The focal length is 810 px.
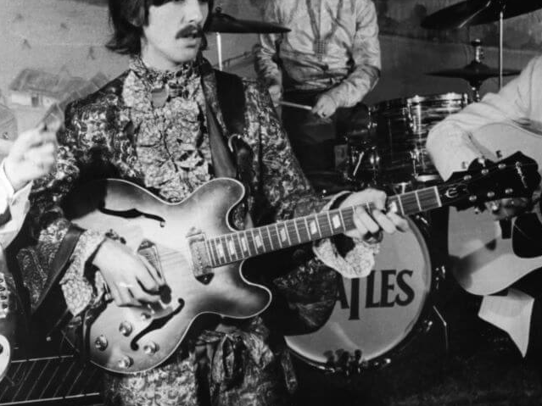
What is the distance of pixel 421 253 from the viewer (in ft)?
9.63

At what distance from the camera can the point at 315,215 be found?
2.60 m

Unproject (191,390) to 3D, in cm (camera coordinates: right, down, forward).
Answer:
(-25, 59, 258)

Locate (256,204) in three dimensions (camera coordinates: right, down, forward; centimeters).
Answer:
(-5, 1, 273)

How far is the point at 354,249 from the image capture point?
266cm

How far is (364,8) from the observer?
3.03 meters

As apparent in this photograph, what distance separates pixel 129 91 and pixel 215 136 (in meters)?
0.33

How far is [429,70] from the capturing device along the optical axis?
10.1 feet

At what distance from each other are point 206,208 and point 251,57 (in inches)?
25.5

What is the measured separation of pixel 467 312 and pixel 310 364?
1.98 feet

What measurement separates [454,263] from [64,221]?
1383mm

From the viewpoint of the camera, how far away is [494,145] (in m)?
2.94

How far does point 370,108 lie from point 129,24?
90 centimetres

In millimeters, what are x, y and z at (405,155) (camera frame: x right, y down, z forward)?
(481, -171, 2911)

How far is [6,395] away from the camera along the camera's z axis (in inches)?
110

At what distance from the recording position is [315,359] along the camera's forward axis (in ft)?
9.55

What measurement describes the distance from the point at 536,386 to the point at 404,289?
2.02 ft

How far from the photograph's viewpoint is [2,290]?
9.08 ft
